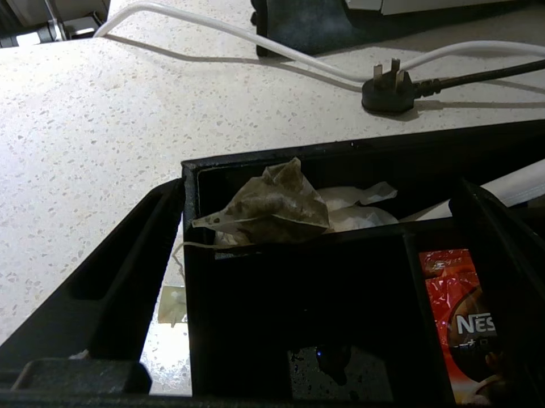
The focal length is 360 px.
Prompt: Planning a pinch grasp: is the plug narrower than the 2.4 centimeters finger gap? (yes/no)
Response: No.

Prompt: Which is nearest the camera out of the plug and the tea bag at [275, 211]?
Response: I'd say the tea bag.

